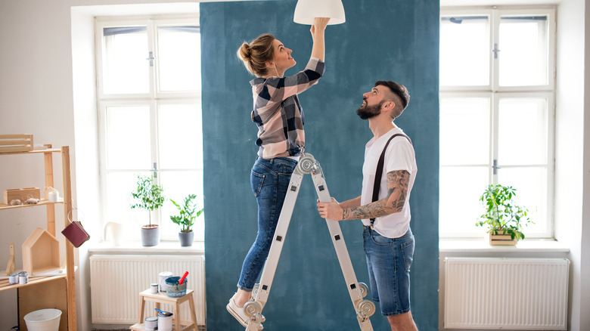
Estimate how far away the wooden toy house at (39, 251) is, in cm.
341.6
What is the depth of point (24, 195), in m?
3.301
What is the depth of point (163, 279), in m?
3.467
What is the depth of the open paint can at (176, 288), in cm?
336.3
